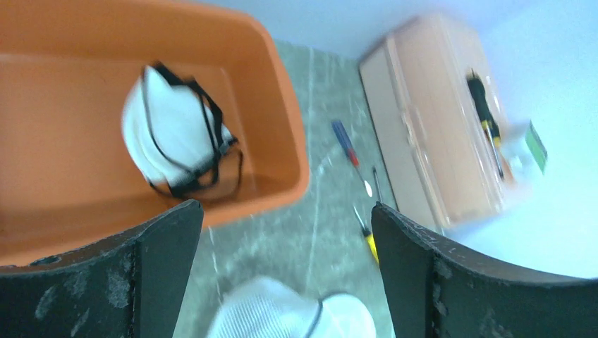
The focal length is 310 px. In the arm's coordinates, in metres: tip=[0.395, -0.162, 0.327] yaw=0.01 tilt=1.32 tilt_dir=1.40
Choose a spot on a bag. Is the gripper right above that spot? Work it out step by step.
Bag: at (179, 140)
Going straight down, the gripper lands at: (153, 256)
Offset right in the image: about -0.006 m, after correcting for the viewing angle (in raw pixels, the point is right of the landing spot)
Offset up in the image: about 0.135 m
Image right, in the arm's axes = (cos(yaw), sin(yaw)) = (cos(0.01), sin(0.01)) = (1.000, 0.010)
Image up, in the arm's axes = (-sin(yaw), cos(yaw)) = (-0.010, 1.000)
Move = offset right * image right + offset up * image up = -0.006 * (1.000, 0.010) + 0.135 * (-0.010, 1.000) = (-0.007, 0.135) m
New position = tip + move = (0.395, -0.162) + (-0.007, 0.135) = (0.388, -0.027) m
Distance to move = sqrt((-0.007)^2 + 0.135^2) = 0.135 m
Lined up (within 0.02 m)? 0.135 >= 0.02, so no
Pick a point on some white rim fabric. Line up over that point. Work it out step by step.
White rim fabric: at (264, 311)
Going straight down, the gripper lands at: (153, 256)
Offset right in the image: about 0.116 m
Offset up in the image: about -0.062 m
Image right, in the arm's axes = (cos(yaw), sin(yaw)) = (cos(0.01), sin(0.01)) = (1.000, 0.010)
Image up, in the arm's axes = (-sin(yaw), cos(yaw)) = (-0.010, 1.000)
Move = offset right * image right + offset up * image up = 0.116 * (1.000, 0.010) + (-0.062) * (-0.010, 1.000) = (0.117, -0.061) m
New position = tip + move = (0.395, -0.162) + (0.117, -0.061) = (0.512, -0.223) m
Distance to move = sqrt(0.117^2 + (-0.061)^2) = 0.132 m
Lined up already (within 0.02 m)? 0.132 >= 0.02, so no
